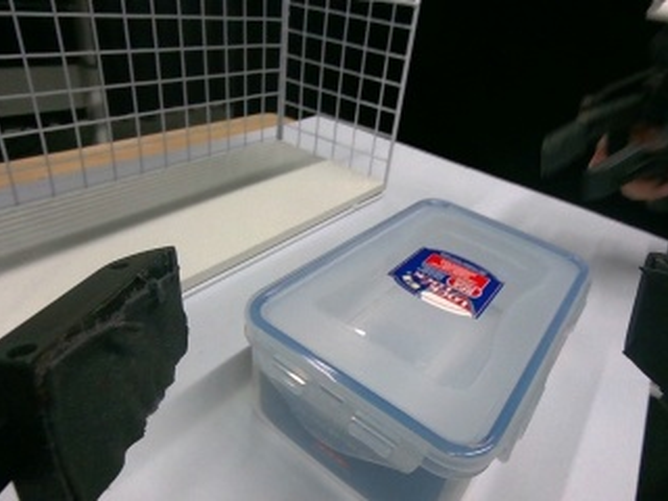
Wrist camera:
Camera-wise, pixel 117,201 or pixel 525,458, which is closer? When pixel 117,201 and pixel 525,458 are compared by distance to the camera, the closer is pixel 525,458.
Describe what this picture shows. A clear plastic container with a blue-edged lid and a red and blue label sits on a white table between dark gripper fingers, with a wire grid rack behind it.
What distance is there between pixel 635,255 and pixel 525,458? distance from pixel 635,255 to pixel 525,458 is roughly 0.312 m
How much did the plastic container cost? The photo doesn't show a price, so I can't tell.
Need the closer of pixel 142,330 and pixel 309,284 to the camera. For pixel 142,330 versus pixel 309,284, closer to the camera is pixel 142,330.
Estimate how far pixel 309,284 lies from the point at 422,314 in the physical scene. The actual distance between the point at 422,314 and pixel 309,284 is close to 0.056 m.
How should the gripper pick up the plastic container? Grip it firmly by opposite sides of its body and keep it level, rather than pulling on the lid or its clips.
